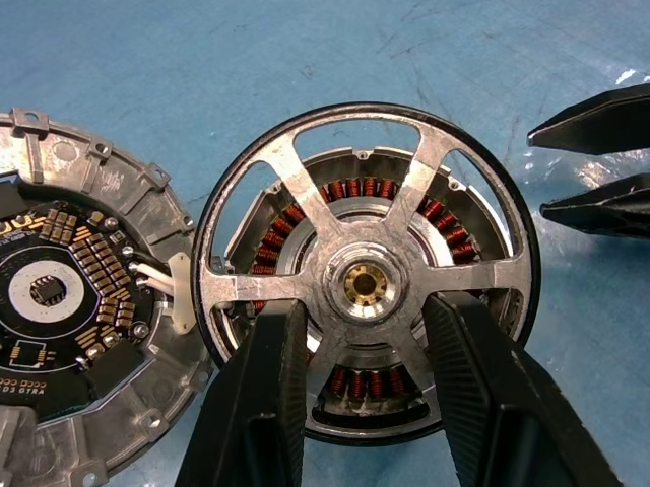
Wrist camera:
How much distance separates the camera from the spoked rotor seen at (361, 279) (centimeters)? It may not be in the frame, in which case answer 'N/A'. roughly 9.4 centimeters
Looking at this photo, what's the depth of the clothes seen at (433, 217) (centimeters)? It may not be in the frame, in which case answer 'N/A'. N/A
